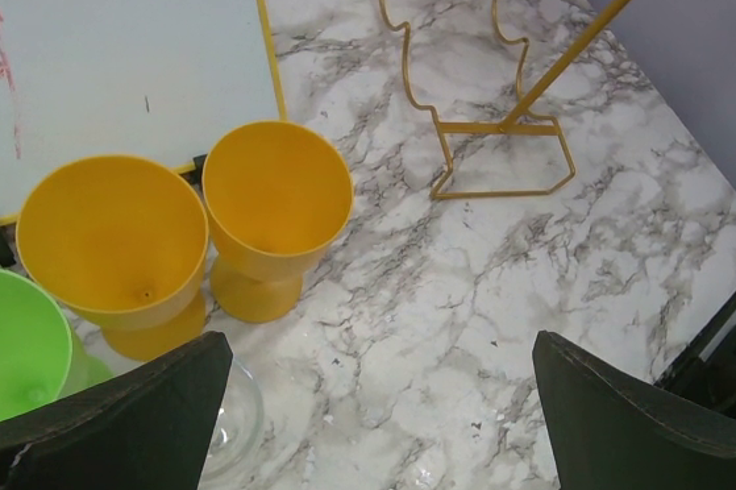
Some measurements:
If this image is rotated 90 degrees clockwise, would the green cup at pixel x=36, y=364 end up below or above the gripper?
Above

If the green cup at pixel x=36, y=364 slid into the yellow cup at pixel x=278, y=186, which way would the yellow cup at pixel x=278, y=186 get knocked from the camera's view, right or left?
Right

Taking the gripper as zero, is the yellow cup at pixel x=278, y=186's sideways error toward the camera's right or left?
Left

